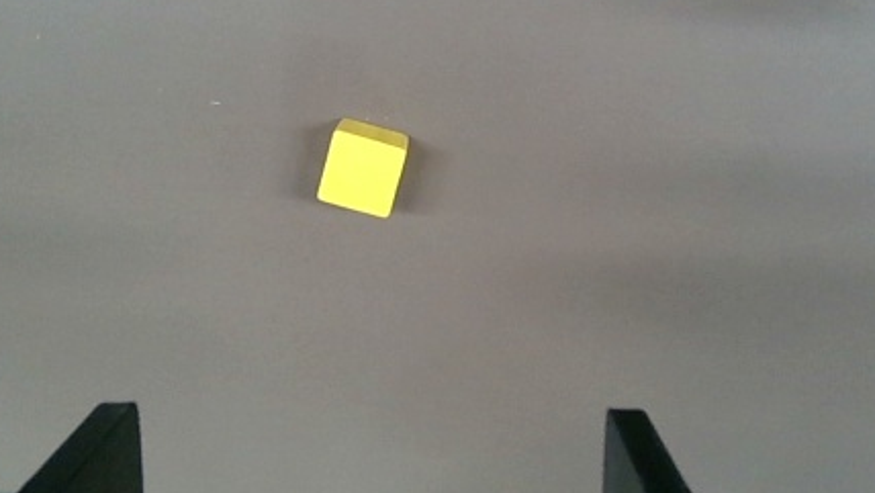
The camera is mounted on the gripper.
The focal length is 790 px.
Determine the displacement, expressed in the gripper frame, that brings the fingertips to the yellow block at (366, 156). Answer in a sentence.
I can touch the yellow block at (366, 156) with my fingertips by moving 0.028 m to the left, 0.008 m up and 0.358 m forward.
